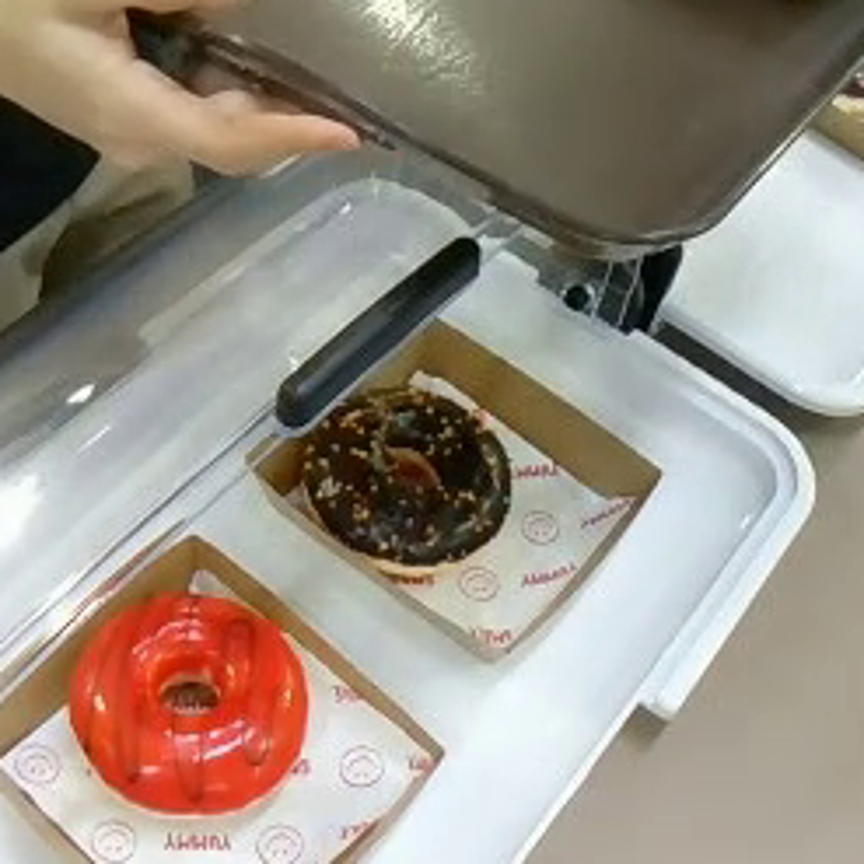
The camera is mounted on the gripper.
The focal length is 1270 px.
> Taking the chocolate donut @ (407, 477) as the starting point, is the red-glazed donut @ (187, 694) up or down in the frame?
down
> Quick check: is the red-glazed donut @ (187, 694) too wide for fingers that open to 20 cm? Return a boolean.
false
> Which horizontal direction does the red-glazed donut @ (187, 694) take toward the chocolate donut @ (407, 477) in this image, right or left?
right
